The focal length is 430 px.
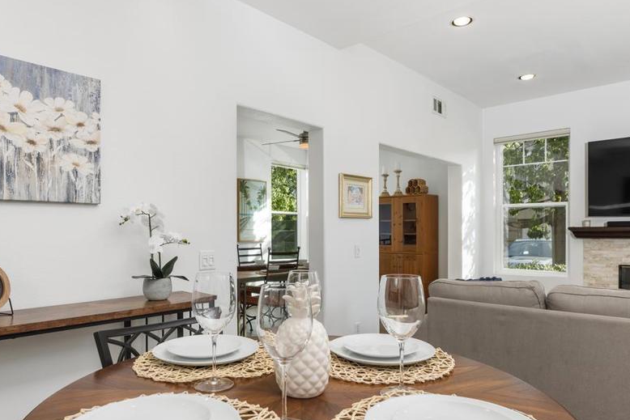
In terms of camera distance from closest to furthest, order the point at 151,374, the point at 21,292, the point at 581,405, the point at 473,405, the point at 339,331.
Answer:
the point at 473,405 → the point at 151,374 → the point at 21,292 → the point at 581,405 → the point at 339,331

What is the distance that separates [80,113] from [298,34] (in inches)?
70.8

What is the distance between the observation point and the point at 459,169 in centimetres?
555

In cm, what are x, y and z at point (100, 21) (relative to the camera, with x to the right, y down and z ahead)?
(-105, -92, 214)

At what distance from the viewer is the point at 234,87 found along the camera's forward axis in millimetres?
2775

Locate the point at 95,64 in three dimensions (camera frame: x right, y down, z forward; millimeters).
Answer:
(-1064, -702, 2101)

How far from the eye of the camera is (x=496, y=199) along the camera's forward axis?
232 inches

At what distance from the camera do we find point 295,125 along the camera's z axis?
11.0 ft

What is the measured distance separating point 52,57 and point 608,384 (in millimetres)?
2994

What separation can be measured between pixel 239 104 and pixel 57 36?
3.55 ft

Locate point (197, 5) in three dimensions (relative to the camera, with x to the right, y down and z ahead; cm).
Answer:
(-69, -121, 261)

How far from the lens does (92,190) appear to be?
2034 millimetres

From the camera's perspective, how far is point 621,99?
5.11 metres

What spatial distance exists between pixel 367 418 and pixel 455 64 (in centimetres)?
430

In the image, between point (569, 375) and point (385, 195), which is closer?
point (569, 375)

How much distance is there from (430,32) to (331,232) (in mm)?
1872

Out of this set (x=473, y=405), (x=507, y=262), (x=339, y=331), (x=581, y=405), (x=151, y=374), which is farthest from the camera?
(x=507, y=262)

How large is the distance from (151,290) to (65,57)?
115cm

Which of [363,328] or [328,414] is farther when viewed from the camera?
[363,328]

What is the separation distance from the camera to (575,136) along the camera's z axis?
536cm

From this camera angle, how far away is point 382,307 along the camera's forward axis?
0.99 meters

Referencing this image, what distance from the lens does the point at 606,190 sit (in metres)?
5.03

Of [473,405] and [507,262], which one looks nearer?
[473,405]
